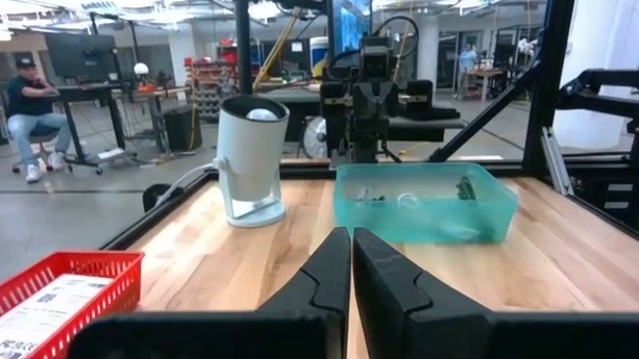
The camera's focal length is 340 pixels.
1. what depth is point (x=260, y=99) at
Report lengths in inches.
26.0in
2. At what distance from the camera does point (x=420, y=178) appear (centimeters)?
74.5cm
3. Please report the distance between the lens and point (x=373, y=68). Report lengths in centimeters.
61.1cm
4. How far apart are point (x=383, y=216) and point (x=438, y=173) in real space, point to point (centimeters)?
21.7cm
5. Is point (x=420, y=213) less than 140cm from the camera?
yes
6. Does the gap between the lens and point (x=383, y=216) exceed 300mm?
yes
